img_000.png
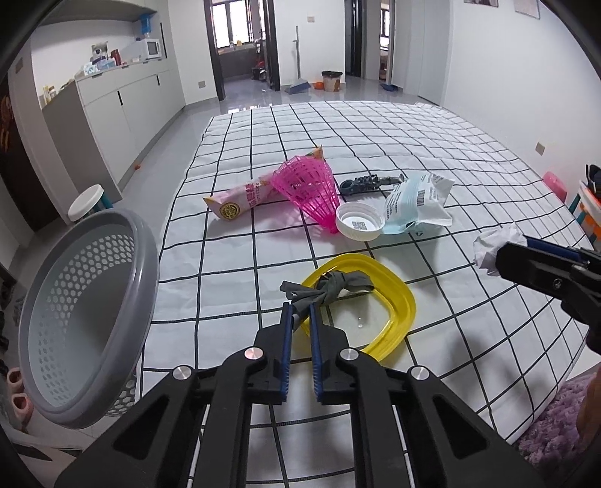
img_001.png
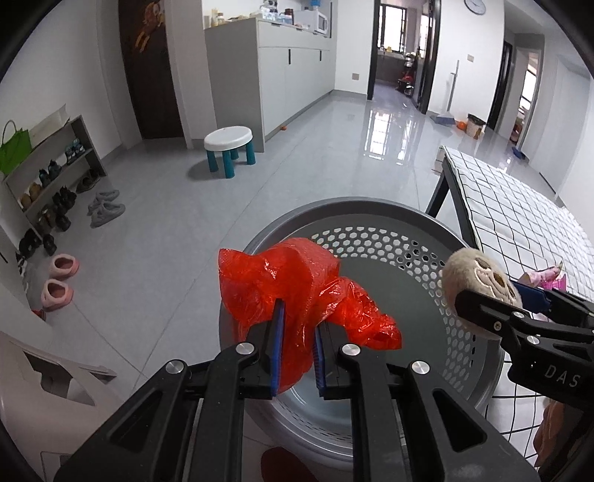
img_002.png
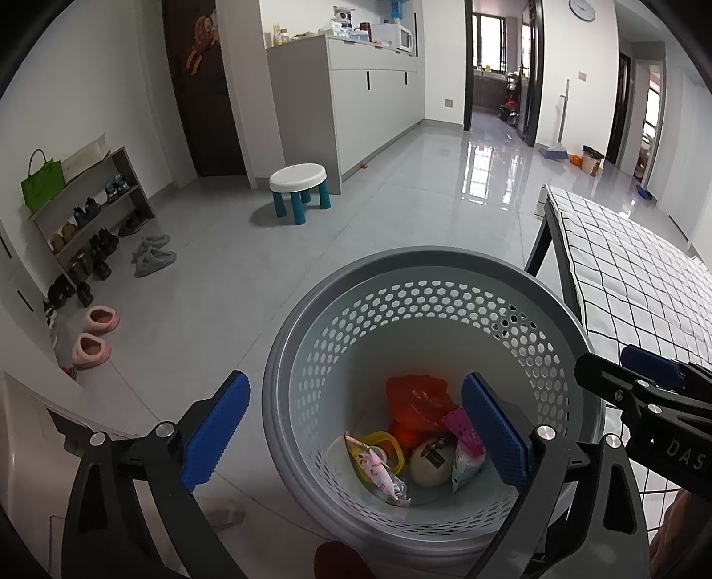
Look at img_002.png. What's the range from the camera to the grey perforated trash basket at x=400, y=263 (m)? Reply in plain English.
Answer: The depth is 0.262 m.
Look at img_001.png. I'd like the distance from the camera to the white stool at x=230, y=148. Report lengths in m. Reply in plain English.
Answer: 0.995 m from the camera.
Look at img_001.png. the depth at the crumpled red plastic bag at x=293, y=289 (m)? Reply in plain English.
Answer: That's 0.102 m.
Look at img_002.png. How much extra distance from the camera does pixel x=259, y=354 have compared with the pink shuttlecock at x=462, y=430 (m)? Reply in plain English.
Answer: 0.436 m behind.
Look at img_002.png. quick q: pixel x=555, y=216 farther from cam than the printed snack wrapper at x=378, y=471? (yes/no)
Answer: Yes
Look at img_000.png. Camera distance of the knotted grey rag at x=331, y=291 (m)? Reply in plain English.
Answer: 0.137 m from the camera.
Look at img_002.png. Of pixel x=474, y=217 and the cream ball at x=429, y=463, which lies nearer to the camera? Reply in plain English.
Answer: Going with the cream ball at x=429, y=463.
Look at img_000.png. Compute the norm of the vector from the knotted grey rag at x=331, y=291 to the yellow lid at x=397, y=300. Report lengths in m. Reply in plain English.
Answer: The distance is about 0.054 m.
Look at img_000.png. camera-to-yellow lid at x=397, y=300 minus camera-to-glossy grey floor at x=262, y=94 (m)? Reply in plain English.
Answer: -2.330 m, approximately.
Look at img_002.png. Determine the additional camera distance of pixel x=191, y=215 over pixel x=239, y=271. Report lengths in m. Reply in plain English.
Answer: Around 0.419 m, I think.
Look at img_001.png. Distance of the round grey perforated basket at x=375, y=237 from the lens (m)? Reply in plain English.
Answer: 0.278 m from the camera.
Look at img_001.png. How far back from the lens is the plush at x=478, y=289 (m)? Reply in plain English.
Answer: 0.106 m.
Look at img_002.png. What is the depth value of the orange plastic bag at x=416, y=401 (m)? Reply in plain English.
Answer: I'd estimate 0.340 m.
